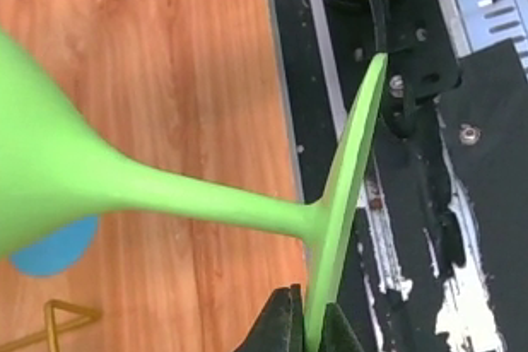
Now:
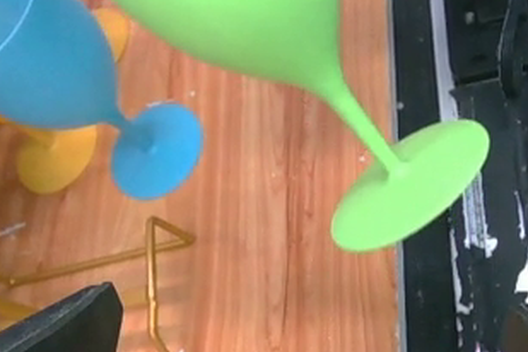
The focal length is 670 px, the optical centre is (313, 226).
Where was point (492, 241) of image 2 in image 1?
[407, 283]
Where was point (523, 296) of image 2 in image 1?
[444, 336]
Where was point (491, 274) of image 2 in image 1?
[410, 317]
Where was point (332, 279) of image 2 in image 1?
hidden
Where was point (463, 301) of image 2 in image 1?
[386, 349]
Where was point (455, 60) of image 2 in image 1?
[348, 98]
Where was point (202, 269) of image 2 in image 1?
[113, 345]
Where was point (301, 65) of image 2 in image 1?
moved
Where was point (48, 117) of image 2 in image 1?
out of view
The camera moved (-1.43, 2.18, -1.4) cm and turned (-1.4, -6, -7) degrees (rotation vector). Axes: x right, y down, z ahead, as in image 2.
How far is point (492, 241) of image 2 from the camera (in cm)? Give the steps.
Match in image 1: (407, 283)
Lens distortion: small
With the camera's turn undone = (407, 283) rotated by (1.4, 6, 7) degrees = (473, 283)
Parallax in y = 283 - 241 = 42 px
Pixels from centre = 283 - 226 = 57 px
Depth = (focal length * move down - pixels from centre * move ahead) / parallax = (670 * 2.18 - 57 * (-1.4)) / 42 = (1460.6 - (-79.8)) / 42 = 1540.4 / 42 = 36.7 cm
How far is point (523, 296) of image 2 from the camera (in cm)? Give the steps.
Match in image 1: (444, 336)
Lens distortion: small
With the camera's turn undone = (444, 336) rotated by (1.4, 6, 7) degrees = (504, 342)
Parallax in y = 342 - 296 = 46 px
Pixels from centre = 342 - 226 = 116 px
Depth = (focal length * move down - pixels from centre * move ahead) / parallax = (670 * 2.18 - 116 * (-1.4)) / 46 = (1460.6 - (-162.4)) / 46 = 1623 / 46 = 35.3 cm
